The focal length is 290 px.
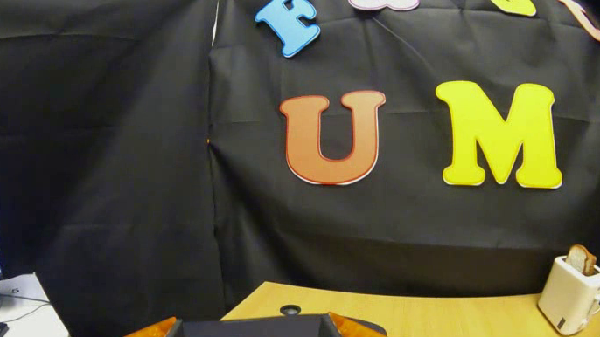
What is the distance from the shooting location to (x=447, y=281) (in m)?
0.606

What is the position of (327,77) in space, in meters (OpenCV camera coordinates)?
(0.088, -0.308, 0.780)

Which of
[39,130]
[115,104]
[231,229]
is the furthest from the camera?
[231,229]

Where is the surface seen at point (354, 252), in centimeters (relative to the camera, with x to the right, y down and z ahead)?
(15.3, 25.2, 70.4)

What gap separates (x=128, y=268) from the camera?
70.6 cm

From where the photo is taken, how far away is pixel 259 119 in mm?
880

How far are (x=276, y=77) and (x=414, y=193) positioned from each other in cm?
58.1

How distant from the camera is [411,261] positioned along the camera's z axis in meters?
0.641

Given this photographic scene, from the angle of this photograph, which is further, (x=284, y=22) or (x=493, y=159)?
(x=284, y=22)

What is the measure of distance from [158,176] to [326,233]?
56.7 cm

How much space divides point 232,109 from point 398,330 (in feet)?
2.946

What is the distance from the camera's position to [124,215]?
72.5 centimetres

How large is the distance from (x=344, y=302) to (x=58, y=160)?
0.928 m

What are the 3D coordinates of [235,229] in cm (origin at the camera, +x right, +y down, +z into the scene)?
(-22.1, 23.8, 91.6)

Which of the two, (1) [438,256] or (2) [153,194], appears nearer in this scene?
(1) [438,256]

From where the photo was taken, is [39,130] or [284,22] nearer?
[39,130]

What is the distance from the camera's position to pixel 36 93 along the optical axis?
499 millimetres

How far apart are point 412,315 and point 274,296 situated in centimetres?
37.7

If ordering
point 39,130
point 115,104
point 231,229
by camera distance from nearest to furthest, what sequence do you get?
point 39,130
point 115,104
point 231,229

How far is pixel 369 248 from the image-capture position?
0.686m

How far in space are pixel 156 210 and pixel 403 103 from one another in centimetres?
82.2

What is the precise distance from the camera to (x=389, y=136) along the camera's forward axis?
0.685 meters

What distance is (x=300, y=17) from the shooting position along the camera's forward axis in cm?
83.6
